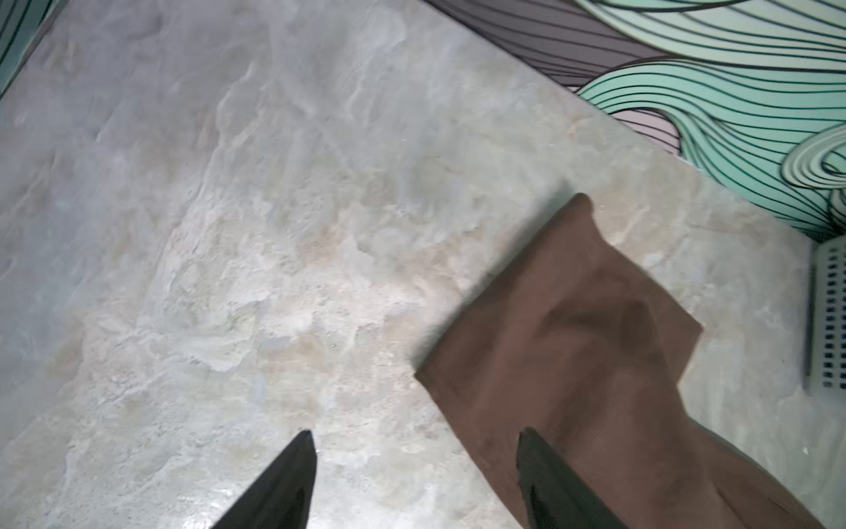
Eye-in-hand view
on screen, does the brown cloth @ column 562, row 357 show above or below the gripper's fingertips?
above
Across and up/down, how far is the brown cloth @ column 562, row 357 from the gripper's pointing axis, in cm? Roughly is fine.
13 cm to the right and 9 cm down
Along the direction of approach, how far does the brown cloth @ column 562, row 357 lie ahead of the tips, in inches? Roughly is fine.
5 in
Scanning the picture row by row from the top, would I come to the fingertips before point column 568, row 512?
yes
